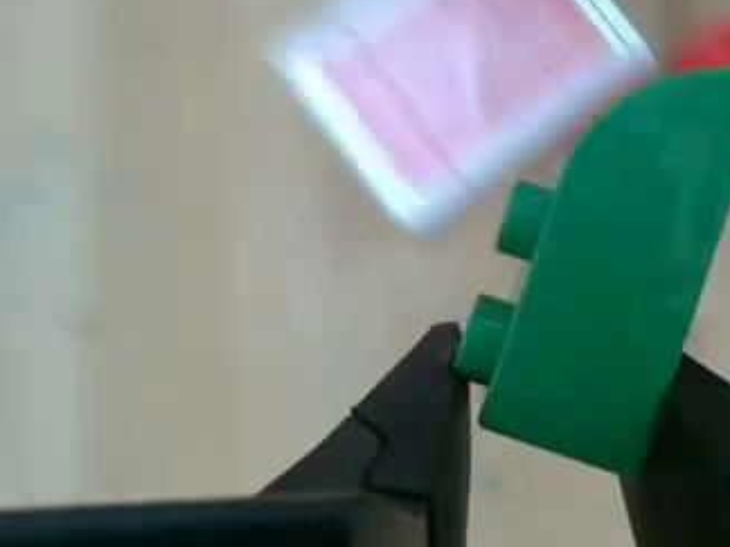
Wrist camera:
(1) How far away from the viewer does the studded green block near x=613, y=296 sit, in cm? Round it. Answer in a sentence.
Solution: The distance from the camera to the studded green block near x=613, y=296 is 8 centimetres.
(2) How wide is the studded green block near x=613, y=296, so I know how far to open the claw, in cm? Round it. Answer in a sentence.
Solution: A grasp on the studded green block near x=613, y=296 requires a jaw opening of about 2 centimetres.
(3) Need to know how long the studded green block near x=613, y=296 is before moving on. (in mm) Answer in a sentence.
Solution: The real-world length of the studded green block near x=613, y=296 comes to approximately 43 millimetres.
